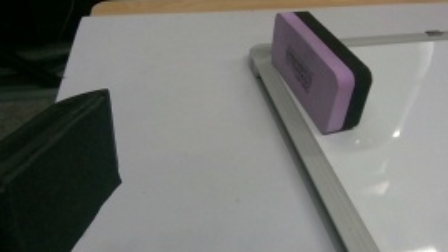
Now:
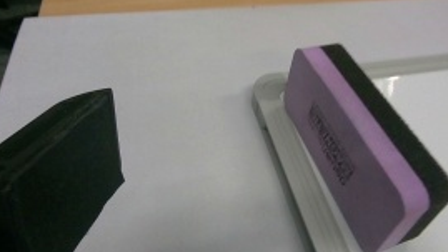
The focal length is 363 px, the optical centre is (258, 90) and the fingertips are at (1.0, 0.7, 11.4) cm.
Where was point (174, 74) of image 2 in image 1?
[191, 49]
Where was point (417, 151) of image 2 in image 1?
[350, 57]
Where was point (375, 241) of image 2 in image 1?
[326, 117]
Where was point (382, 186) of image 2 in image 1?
[326, 76]
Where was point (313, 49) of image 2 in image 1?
[289, 13]
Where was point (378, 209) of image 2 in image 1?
[326, 94]
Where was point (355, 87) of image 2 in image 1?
[314, 30]
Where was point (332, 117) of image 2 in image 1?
[298, 48]
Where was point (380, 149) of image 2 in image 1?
[326, 55]
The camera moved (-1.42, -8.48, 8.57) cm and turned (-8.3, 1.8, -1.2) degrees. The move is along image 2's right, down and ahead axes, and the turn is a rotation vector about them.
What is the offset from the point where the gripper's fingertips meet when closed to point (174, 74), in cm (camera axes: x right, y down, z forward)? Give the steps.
Same point in image 1: (191, 49)
Lens distortion: small
With the camera's turn undone = (191, 49) rotated by (8.3, -1.8, 1.2) degrees = (179, -8)
Parallax in y = -8 - 74 = -82 px
Pixels from centre = -8 - 90 = -98 px
Depth = (focal length * move down - pixels from centre * move ahead) / parallax = (363 * (-8.48) - (-98) * 8.57) / (-82) = (-3078.24 - (-839.86)) / (-82) = -2238.38 / (-82) = 27.3 cm
Right of the camera = (x - centre x) * depth / focal length = (174 - 258) * 27.3 / 363 = -6.3 cm
Down from the camera = (y - centre y) * depth / focal length = (74 - 90) * 27.3 / 363 = -1.2 cm
From the fingertips = (right, down, depth) - fingertips = (-6.3, -1.2, 27.3) - (1.0, 0.7, 11.4) = (-7.3, -1.9, 15.9) cm
Between the fingers? no
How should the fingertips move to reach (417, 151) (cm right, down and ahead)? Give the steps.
Same point in image 1: (350, 57)
Lens distortion: small
With the camera's turn undone = (350, 57) rotated by (8.3, -1.8, 1.2) degrees = (341, 5)
Parallax in y = 5 - 151 = -146 px
Pixels from centre = 5 - 90 = -85 px
Depth = (focal length * move down - pixels from centre * move ahead) / parallax = (363 * (-8.48) - (-85) * 8.57) / (-146) = (-3078.24 - (-728.45)) / (-146) = -2349.79 / (-146) = 16.1 cm
Right of the camera = (x - centre x) * depth / focal length = (417 - 258) * 16.1 / 363 = 7.1 cm
Down from the camera = (y - centre y) * depth / focal length = (151 - 90) * 16.1 / 363 = 2.7 cm
From the fingertips = (right, down, depth) - fingertips = (7.1, 2.7, 16.1) - (1.0, 0.7, 11.4) = (6.1, 2.0, 4.7) cm
Between the fingers? no
